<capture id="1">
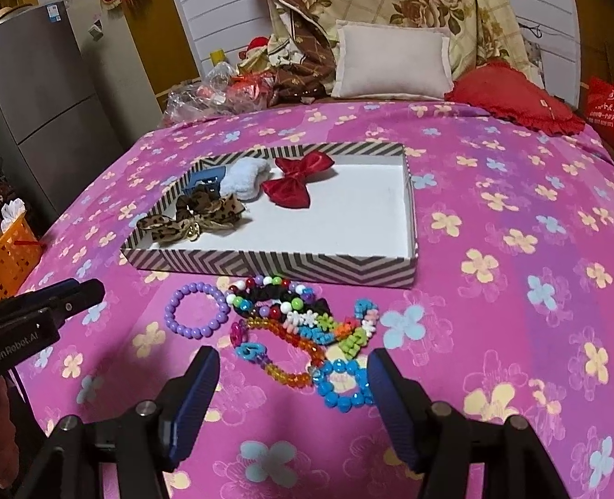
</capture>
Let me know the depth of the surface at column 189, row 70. About 1.128 metres.
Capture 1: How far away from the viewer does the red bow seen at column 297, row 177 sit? About 0.365 metres.
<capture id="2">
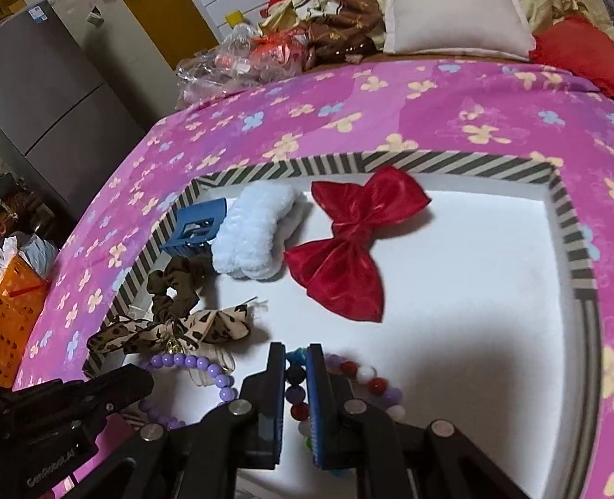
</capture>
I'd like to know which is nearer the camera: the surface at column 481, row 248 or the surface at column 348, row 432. The surface at column 348, row 432.
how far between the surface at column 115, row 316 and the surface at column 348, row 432 About 0.227 metres.
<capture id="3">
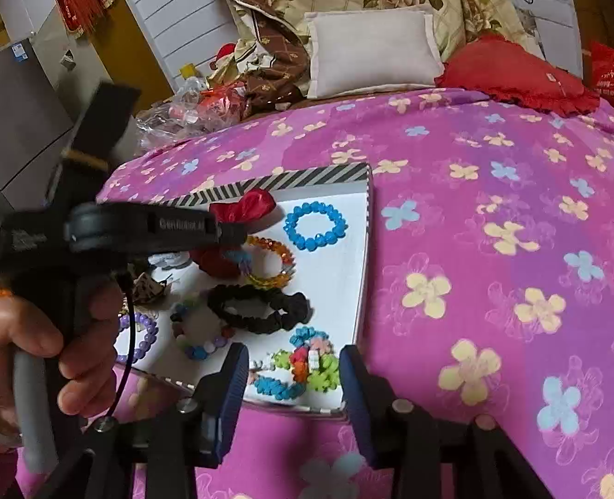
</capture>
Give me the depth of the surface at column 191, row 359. About 0.199 metres.
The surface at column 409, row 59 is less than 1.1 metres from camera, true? Yes.
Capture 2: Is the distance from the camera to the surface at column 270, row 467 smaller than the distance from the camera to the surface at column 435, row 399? Yes.
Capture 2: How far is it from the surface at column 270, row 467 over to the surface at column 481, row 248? About 0.166 metres.
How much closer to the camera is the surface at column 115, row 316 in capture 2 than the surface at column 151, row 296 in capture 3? 0.046 metres.
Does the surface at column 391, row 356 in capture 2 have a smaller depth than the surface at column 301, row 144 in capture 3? Yes.
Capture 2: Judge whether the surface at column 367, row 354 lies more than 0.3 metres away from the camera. No.
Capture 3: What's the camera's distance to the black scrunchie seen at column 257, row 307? About 0.214 metres.
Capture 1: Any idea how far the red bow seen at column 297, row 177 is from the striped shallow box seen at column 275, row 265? About 0.164 metres.
